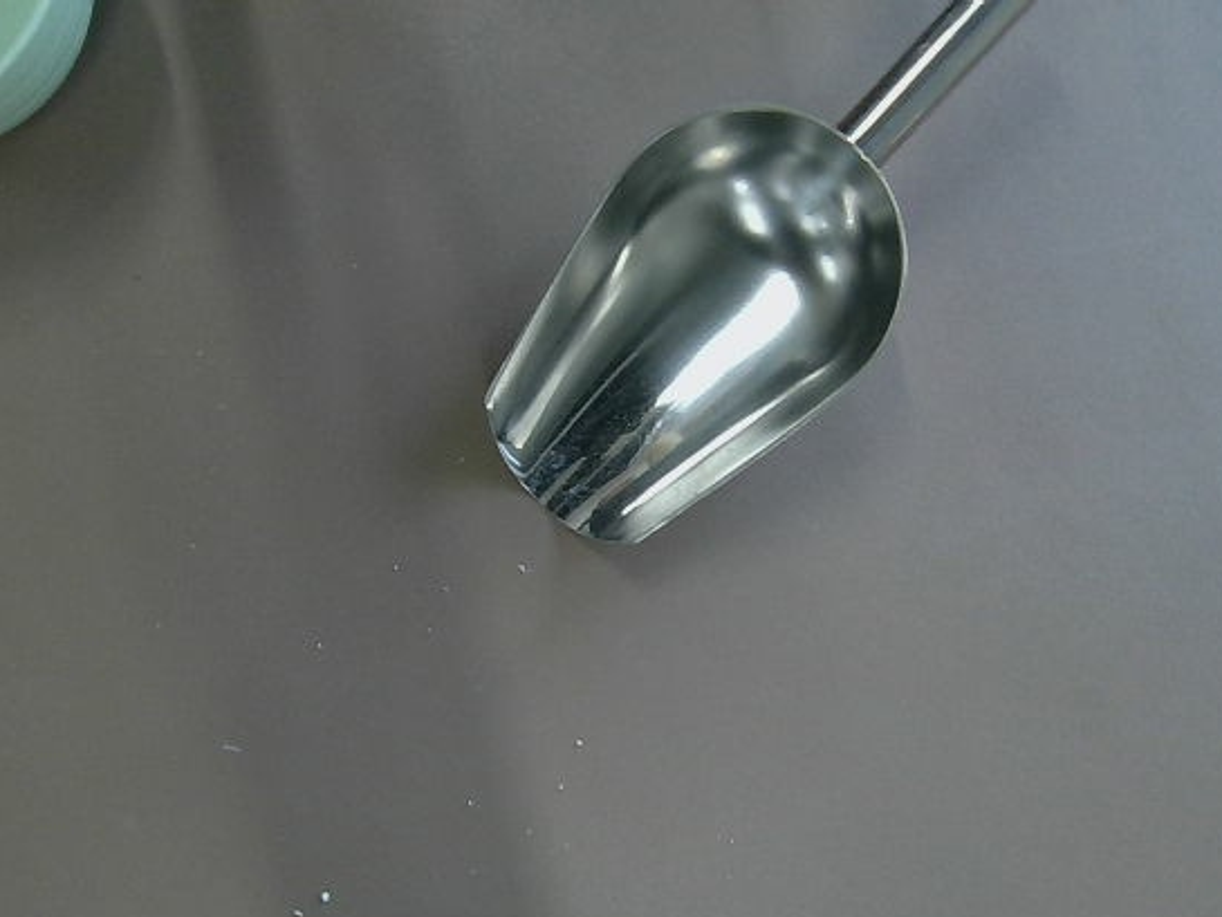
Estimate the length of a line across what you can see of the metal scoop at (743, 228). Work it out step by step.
True span ≈ 9.3 cm
Endpoints: (637, 159), (889, 323)
Span in the image = sqrt((889 - 637)^2 + (323 - 159)^2) = 301 px
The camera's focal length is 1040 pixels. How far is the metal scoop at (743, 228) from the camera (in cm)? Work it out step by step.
Distance from the camera = focal length * true span / span in the image = 1040 * 9.3 / 301 = 32.1 cm
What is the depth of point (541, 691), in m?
0.356
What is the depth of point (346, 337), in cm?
36.2
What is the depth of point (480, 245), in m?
0.361
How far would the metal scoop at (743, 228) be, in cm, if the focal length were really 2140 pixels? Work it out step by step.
Distance from the camera = focal length * true span / span in the image = 2140 * 9.3 / 301 = 66.1 cm
